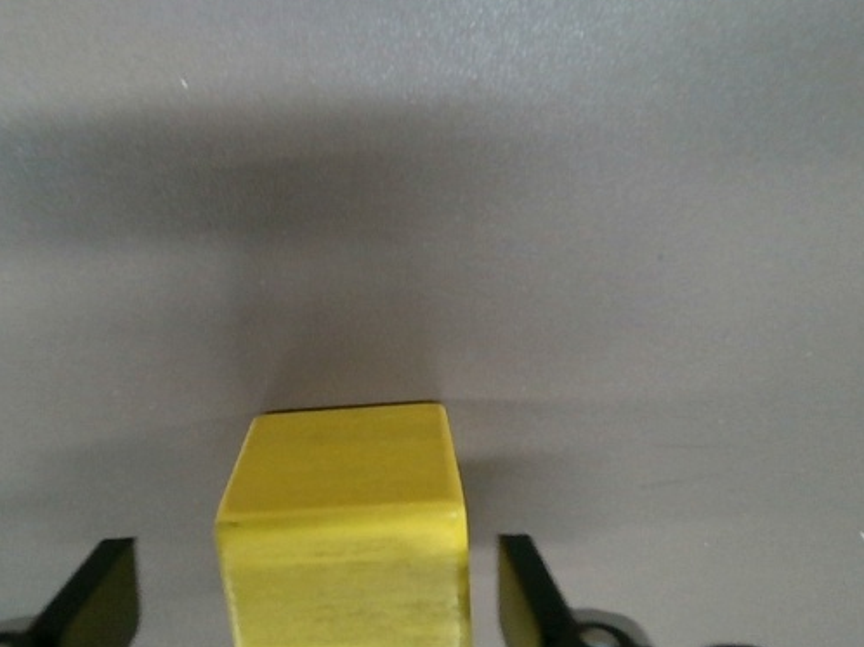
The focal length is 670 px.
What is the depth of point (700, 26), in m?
0.146
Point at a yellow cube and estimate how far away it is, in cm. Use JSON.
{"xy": [340, 524], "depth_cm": 13.1}
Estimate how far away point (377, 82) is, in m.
0.152
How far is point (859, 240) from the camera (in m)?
0.159
